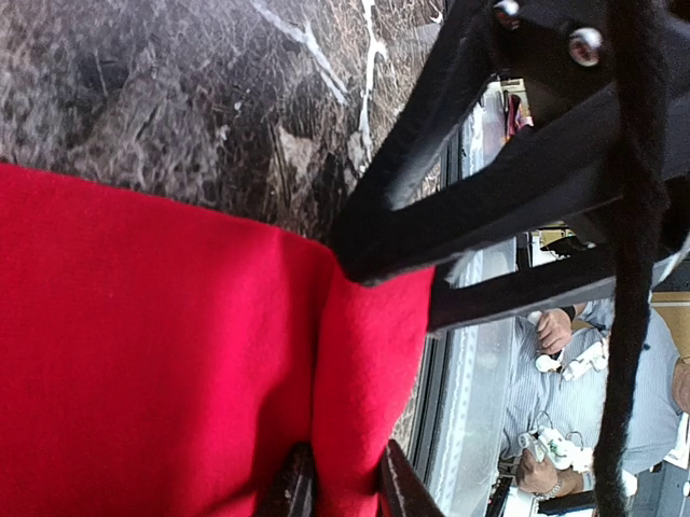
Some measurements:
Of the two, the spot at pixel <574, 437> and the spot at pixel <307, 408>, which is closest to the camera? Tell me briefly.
The spot at pixel <307, 408> is closer to the camera.
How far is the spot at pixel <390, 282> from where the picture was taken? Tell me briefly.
Roughly 8.5 cm.
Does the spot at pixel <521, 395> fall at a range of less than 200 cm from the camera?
Yes
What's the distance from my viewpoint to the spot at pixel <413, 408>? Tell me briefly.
Its depth is about 17.5 cm.
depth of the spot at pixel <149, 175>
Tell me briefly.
Somewhere near 6.1 cm.
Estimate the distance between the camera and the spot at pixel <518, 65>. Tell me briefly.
Roughly 7.0 cm from the viewpoint.
